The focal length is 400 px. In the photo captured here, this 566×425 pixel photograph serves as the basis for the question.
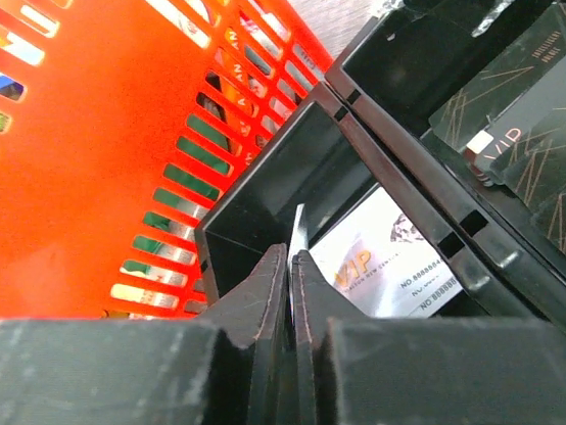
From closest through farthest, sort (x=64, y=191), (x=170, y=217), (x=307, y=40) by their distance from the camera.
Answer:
(x=64, y=191) → (x=170, y=217) → (x=307, y=40)

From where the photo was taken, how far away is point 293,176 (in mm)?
237

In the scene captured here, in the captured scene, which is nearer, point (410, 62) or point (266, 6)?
point (410, 62)

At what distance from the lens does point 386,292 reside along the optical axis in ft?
0.643

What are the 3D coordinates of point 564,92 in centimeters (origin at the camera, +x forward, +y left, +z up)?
(17.7, -12.9, 5.5)

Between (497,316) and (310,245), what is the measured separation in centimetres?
16.7

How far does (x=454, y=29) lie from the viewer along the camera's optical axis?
0.200m

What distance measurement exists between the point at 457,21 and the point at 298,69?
11.5 cm

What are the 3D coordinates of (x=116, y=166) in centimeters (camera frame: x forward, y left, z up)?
(21.2, 8.7, 2.4)

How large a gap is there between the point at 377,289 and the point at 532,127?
0.106 m

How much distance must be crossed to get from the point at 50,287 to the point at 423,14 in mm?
228

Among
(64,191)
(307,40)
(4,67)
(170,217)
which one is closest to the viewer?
(4,67)

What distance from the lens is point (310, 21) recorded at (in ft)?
1.315

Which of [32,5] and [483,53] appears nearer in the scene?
[32,5]

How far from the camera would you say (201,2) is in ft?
0.760

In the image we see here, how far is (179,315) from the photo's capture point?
0.254m

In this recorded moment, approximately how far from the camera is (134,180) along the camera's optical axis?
0.722 ft

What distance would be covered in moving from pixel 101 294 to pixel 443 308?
0.176 meters

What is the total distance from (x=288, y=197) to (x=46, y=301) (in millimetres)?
140

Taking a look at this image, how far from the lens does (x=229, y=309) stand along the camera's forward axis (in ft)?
0.292

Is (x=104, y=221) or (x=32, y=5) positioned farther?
(x=104, y=221)

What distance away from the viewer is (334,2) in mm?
381

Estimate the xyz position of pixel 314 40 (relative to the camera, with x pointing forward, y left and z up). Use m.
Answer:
(0.290, -0.023, 0.126)
